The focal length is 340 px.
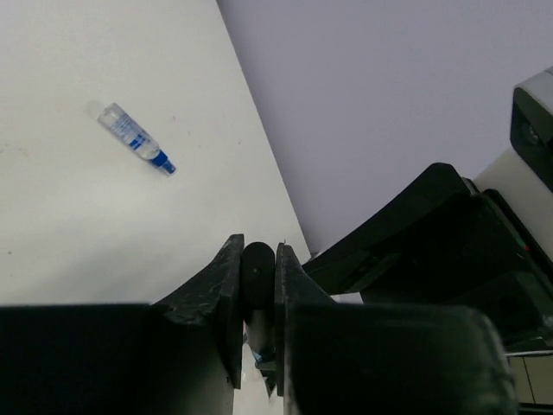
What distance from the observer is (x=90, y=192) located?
0.43 metres

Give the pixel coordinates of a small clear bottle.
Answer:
(134, 138)

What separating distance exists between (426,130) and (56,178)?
2.217ft

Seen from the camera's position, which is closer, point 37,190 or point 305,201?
point 37,190

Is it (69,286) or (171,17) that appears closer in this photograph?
(69,286)

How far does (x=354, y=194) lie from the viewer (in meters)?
0.83

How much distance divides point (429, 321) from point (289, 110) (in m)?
0.85

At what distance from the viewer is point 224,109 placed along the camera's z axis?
72.8 centimetres

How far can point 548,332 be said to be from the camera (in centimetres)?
12.5

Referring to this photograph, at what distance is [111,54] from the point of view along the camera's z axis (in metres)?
0.51

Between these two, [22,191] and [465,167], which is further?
[465,167]

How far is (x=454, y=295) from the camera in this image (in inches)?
6.27

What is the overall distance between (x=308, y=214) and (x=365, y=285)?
69.7 centimetres

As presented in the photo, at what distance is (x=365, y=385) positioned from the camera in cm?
2.9

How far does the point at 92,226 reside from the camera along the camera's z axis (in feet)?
1.39

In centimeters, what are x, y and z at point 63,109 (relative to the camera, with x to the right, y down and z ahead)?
(-27.3, -13.0, 43.1)

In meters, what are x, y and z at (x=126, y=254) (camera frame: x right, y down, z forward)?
(-0.202, 0.059, 0.454)

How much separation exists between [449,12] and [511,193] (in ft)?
2.13
